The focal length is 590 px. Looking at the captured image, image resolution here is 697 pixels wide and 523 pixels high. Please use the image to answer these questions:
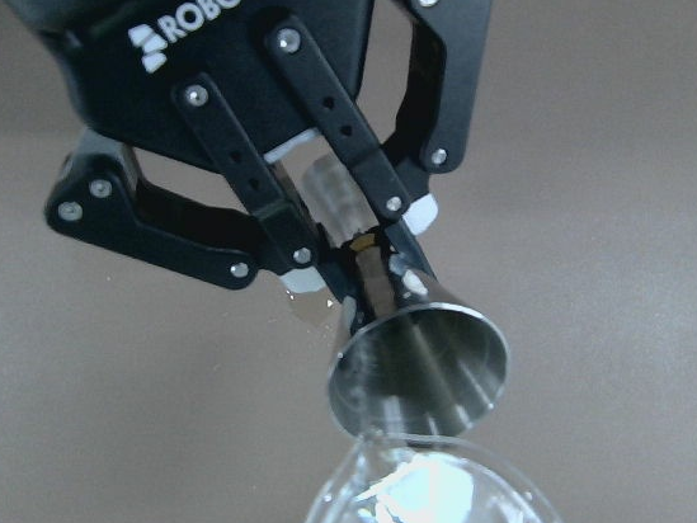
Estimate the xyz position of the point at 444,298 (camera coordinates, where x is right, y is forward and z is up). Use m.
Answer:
(0.023, 0.141, -0.009)

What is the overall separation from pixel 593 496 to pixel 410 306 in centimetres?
33.2

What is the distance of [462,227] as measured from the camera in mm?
345

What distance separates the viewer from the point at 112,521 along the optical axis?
36.1 centimetres

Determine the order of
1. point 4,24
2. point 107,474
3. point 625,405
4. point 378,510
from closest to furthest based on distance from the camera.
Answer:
point 378,510 → point 4,24 → point 107,474 → point 625,405

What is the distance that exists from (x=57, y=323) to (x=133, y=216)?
0.21 meters

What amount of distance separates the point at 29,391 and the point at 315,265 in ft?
0.80

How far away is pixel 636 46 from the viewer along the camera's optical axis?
332 mm

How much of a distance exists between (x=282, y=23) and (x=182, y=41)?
24 millimetres

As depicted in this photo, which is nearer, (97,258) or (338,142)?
(338,142)

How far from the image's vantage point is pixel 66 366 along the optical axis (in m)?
0.34

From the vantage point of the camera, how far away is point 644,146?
0.34 meters

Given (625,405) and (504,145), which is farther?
(625,405)

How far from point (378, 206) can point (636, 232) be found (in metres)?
0.25

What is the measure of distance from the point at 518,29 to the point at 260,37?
232 millimetres

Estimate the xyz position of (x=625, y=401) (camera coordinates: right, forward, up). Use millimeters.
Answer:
(181, 380, -92)

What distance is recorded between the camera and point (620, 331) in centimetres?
36.9

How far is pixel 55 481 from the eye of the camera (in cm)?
35.2

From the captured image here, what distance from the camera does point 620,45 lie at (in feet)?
1.08

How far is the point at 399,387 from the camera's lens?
0.17 m

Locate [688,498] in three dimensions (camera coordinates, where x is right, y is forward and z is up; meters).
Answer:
(0.236, 0.400, -0.164)

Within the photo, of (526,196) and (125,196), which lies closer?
(125,196)

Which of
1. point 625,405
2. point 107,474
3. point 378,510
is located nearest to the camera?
point 378,510
